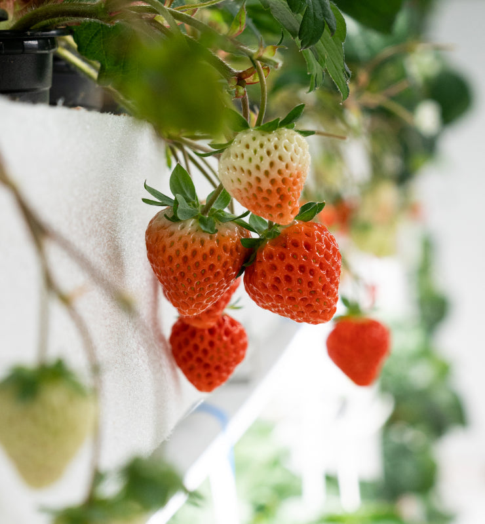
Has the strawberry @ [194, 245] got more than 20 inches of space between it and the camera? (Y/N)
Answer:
N
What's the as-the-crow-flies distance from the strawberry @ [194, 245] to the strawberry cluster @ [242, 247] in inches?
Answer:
around 0.9 inches
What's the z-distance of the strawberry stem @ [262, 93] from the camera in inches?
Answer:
around 12.0 inches
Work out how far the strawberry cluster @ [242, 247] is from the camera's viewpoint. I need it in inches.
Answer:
around 13.2 inches
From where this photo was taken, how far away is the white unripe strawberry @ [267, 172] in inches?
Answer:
around 12.2 inches
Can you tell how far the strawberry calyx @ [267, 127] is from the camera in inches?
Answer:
around 12.3 inches
